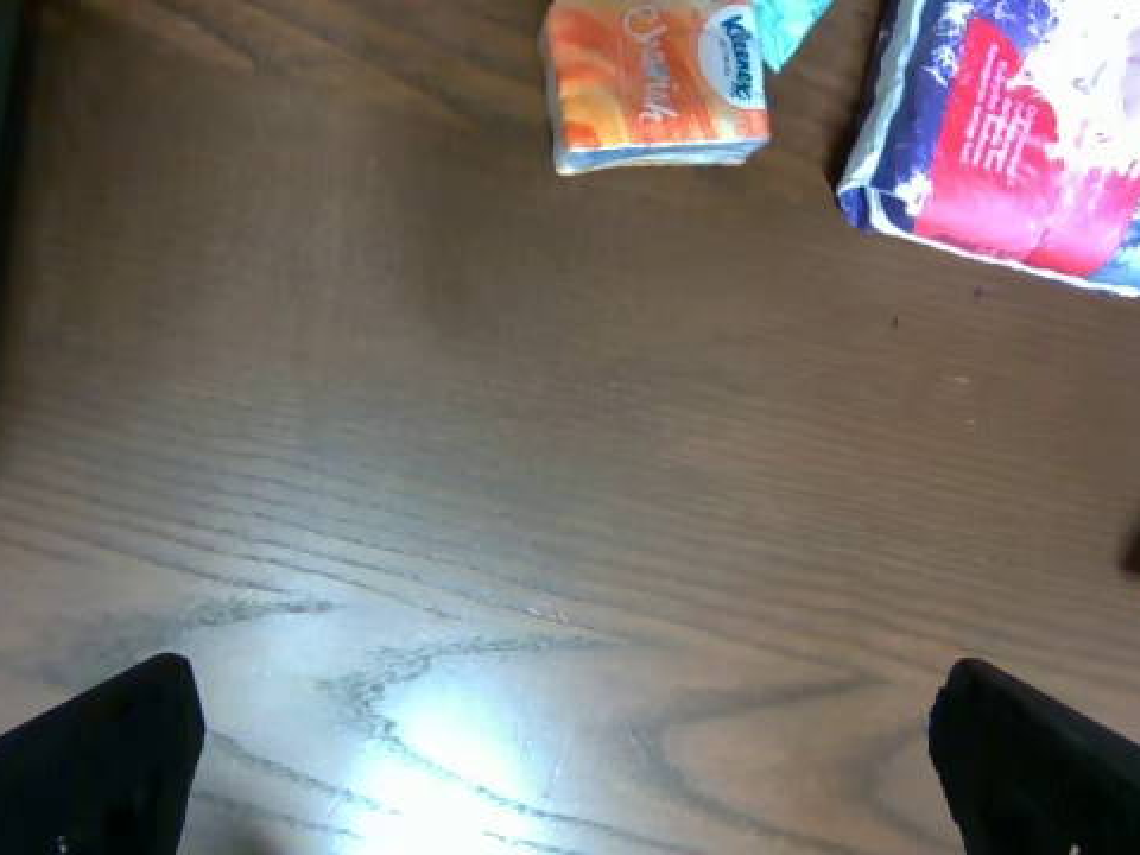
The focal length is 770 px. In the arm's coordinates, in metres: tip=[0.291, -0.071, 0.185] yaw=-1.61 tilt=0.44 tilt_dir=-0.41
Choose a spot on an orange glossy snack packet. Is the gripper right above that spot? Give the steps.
Orange glossy snack packet: pixel (654, 62)
Spot straight below the gripper: (468, 491)
Error right in the picture ≈ 0.058 m
Error up in the picture ≈ 0.148 m
Picture right, in the arm's axes = (cos(yaw), sin(yaw)) = (cos(-1.61), sin(-1.61)) = (-0.039, -0.999)
Picture up, in the arm's axes = (-sin(yaw), cos(yaw)) = (0.999, -0.039)
Move = error right × picture right + error up × picture up = 0.058 × (-0.039, -0.999) + 0.148 × (0.999, -0.039) = (0.146, -0.064) m
Target = tip + move = (0.291, -0.071) + (0.146, -0.064) = (0.437, -0.135) m
Distance to move = √(0.146² + (-0.064)²) = 0.159 m
Lined up (within 0.02 m)? 0.159 ≥ 0.02, so no
